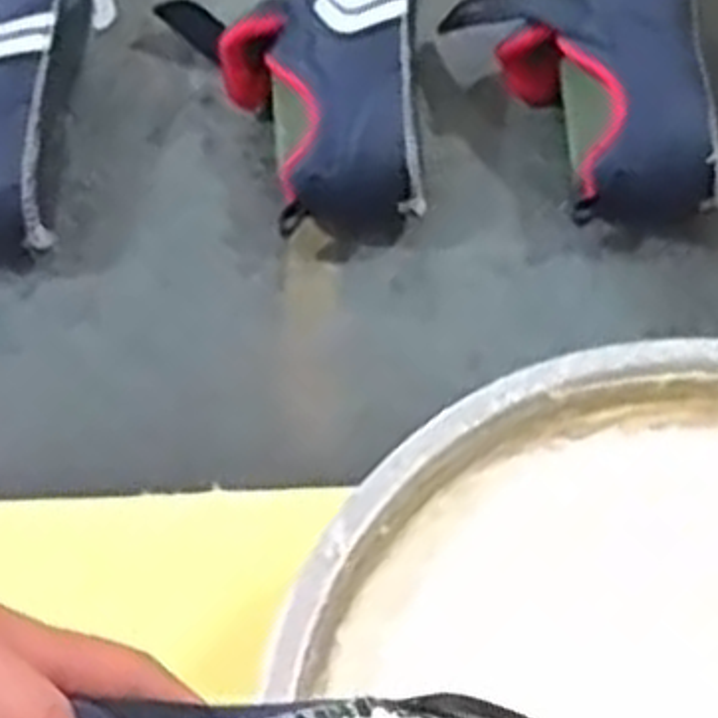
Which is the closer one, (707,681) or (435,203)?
(707,681)

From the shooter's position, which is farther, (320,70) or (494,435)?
(320,70)

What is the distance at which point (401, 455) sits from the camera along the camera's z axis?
555mm

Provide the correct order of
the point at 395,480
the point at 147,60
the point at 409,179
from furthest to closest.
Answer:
the point at 147,60 → the point at 409,179 → the point at 395,480

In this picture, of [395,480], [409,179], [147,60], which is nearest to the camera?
[395,480]

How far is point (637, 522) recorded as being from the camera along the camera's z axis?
58.8cm

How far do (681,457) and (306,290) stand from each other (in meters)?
0.25

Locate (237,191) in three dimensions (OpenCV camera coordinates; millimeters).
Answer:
(-67, -92, 775)

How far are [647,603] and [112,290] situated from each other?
333 mm

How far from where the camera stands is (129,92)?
81.2cm

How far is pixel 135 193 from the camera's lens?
77.9 centimetres

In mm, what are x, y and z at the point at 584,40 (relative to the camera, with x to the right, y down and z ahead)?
(118, -166, 733)

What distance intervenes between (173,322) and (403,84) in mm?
173

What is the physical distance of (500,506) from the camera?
0.58 meters

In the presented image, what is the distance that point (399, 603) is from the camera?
1.828ft

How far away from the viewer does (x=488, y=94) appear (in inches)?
31.50

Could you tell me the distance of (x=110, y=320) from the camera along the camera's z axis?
0.74 meters

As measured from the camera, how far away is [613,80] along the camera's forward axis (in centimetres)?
72.6

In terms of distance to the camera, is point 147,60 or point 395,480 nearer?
point 395,480

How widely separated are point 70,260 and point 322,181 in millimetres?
146

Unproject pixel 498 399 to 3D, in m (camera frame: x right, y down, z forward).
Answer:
(0.057, 0.017, 0.564)

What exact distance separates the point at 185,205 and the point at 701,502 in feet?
1.10

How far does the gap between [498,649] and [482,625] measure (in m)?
0.01
